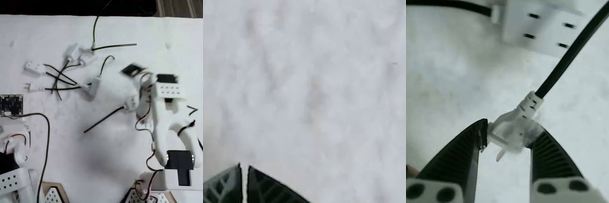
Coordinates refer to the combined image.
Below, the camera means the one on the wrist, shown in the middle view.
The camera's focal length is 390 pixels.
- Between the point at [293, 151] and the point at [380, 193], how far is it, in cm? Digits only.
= 4.1
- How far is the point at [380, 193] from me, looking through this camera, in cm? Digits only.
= 17.1
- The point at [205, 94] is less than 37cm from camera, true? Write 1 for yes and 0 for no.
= 1
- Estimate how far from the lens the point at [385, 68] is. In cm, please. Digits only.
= 18.6
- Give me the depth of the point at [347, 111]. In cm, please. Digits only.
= 18.2
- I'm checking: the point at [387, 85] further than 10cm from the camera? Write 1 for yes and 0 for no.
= 1
